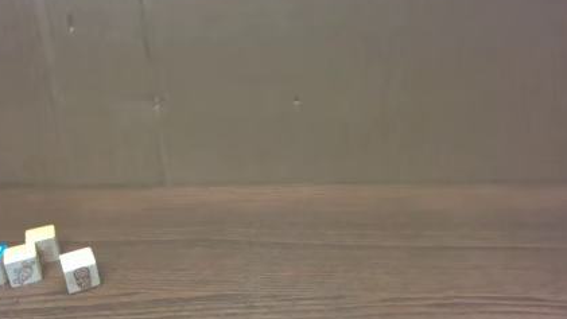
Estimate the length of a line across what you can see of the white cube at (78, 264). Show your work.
True size ≈ 3.8 cm
Edges: (75, 250), (85, 288)
Size in pixels = sqrt((85 - 75)^2 + (288 - 250)^2) = 39 px
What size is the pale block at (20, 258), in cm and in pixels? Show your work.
True size ≈ 4.0 cm
Edges: (17, 245), (27, 283)
Size in pixels = sqrt((27 - 17)^2 + (283 - 245)^2) = 39 px
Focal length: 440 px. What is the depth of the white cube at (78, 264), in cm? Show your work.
Depth = focal length * true size / size in pixels = 440 * 3.8 / 39 = 42.9 cm
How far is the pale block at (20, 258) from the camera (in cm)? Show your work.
Depth = focal length * true size / size in pixels = 440 * 4.0 / 39 = 45.1 cm
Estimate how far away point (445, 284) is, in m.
0.406
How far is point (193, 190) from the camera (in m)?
0.631
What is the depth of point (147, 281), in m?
0.436
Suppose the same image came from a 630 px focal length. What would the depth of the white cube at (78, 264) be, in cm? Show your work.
Depth = focal length * true size / size in pixels = 630 * 3.8 / 39 = 61.4 cm
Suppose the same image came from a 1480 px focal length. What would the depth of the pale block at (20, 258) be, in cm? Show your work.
Depth = focal length * true size / size in pixels = 1480 * 4.0 / 39 = 151.8 cm
